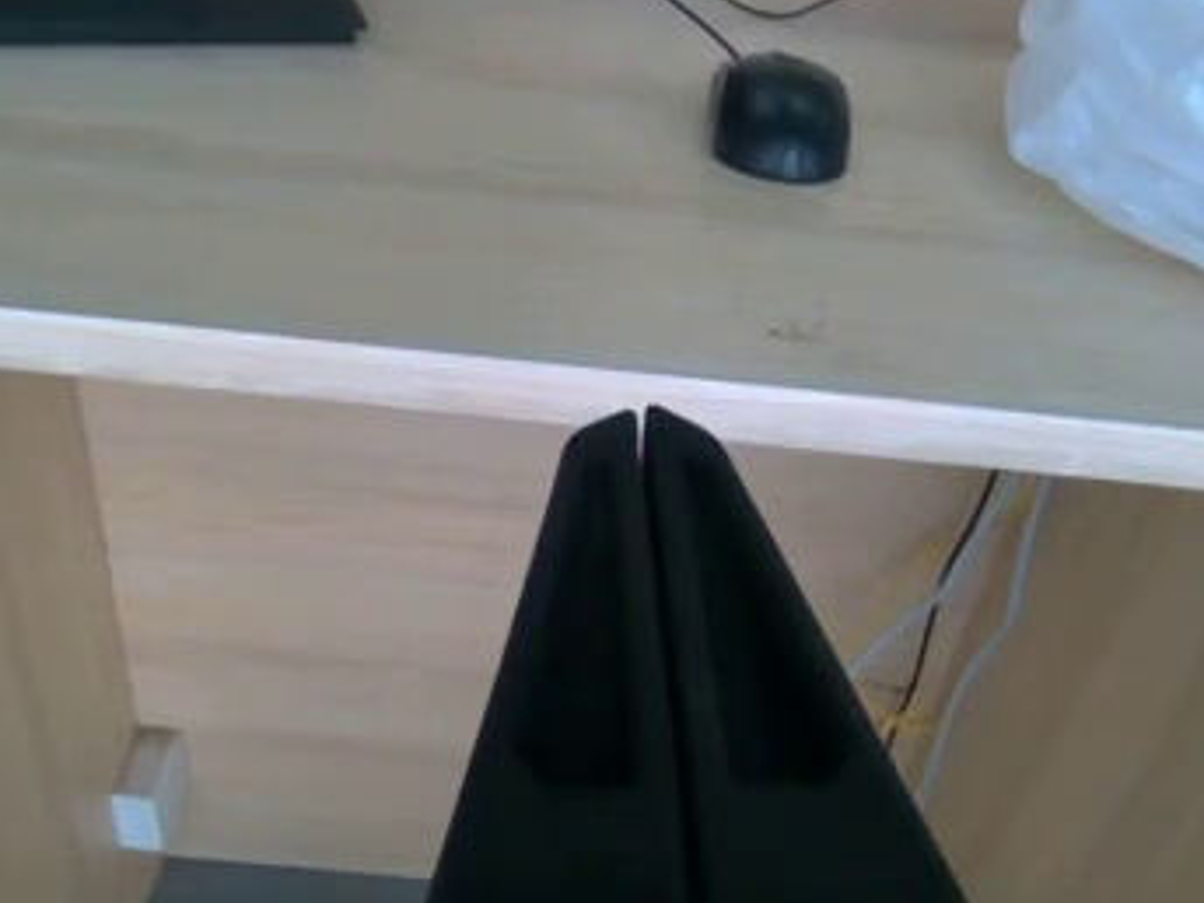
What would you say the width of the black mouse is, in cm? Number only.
5.0
